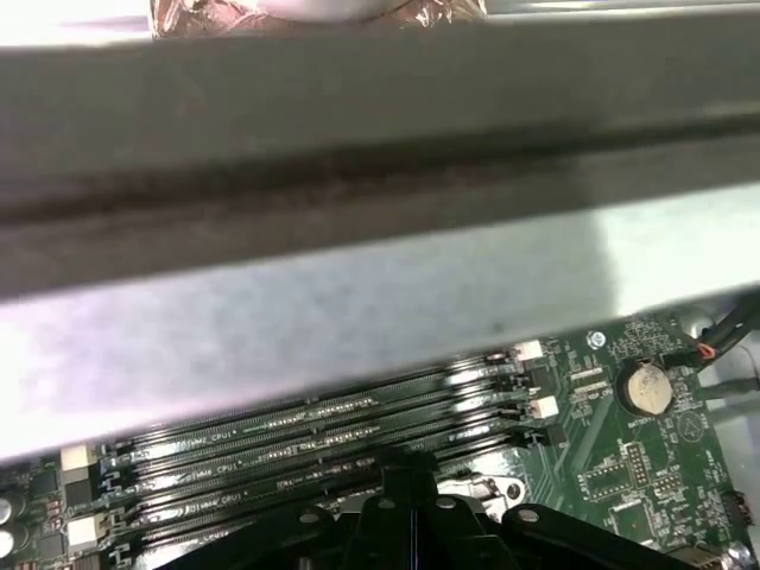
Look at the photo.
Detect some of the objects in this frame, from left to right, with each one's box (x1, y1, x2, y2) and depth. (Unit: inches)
- green circuit board: [521, 318, 748, 551], 7.4 in
- black cable: [699, 293, 760, 349], 8.7 in
- black cable: [701, 378, 760, 400], 8.8 in
- black cable: [701, 314, 760, 369], 8.6 in

